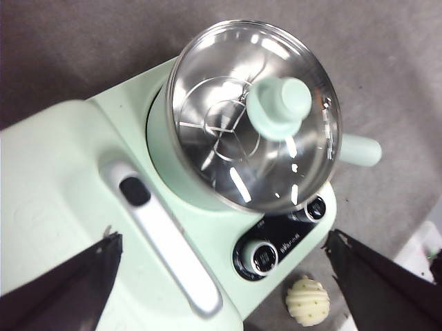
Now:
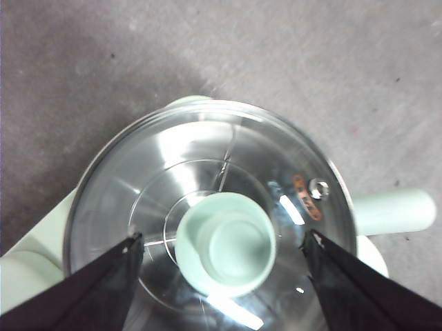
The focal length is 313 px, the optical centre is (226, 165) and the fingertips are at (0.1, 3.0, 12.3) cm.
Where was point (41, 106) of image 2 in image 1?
[101, 16]
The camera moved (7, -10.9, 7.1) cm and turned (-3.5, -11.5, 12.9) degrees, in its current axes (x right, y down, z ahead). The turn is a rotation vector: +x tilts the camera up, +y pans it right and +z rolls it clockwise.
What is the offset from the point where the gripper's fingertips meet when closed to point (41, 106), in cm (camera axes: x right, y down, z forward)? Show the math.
Match in image 1: (101, 16)
Lens distortion: small
Without the rotation = (101, 16) rotated by (3.5, 11.5, -12.9) degrees = (136, 27)
Disparity in x = 136 − 41 = 95 px
Pixels from centre = 136 − 226 = -90 px
Depth = (focal length × move right − pixels from centre × move ahead) / disparity = (313 × 7 − (-90) × 7.1) / 95 = (2191 − (-639)) / 95 = 2830 / 95 = 29.8 cm
Right of the camera ≈ -17.4 cm
Down from the camera ≈ -5.6 cm
From the fingertips = (right, down, depth) − fingertips = (-17.4, -5.6, 29.8) − (0.1, 3.0, 12.3) = (-17.5, -8.6, 17.5) cm
If I closed now, would that point be between the fingertips? no
